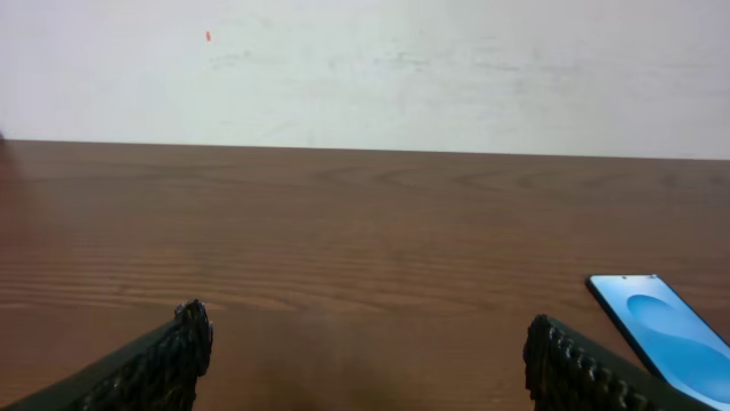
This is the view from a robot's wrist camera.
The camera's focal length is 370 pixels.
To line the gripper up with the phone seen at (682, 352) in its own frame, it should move 9.7 in to the right and 6.1 in down.
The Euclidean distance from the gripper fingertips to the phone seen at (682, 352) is 12.6 in.
